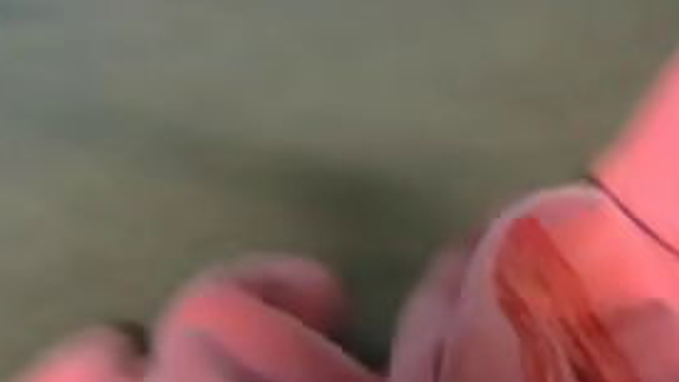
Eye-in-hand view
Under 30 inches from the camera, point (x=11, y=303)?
yes
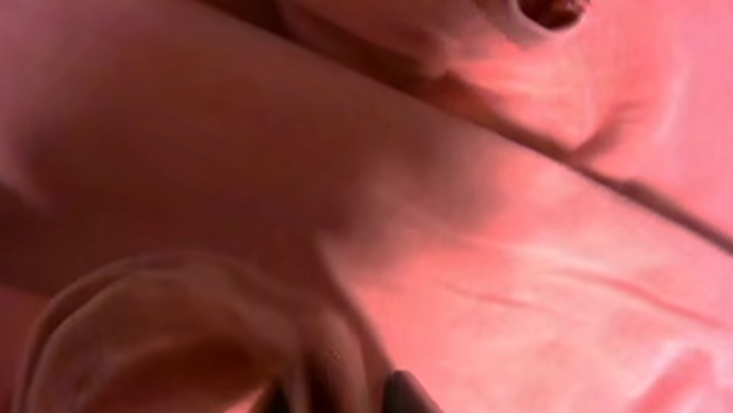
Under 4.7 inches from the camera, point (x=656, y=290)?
no
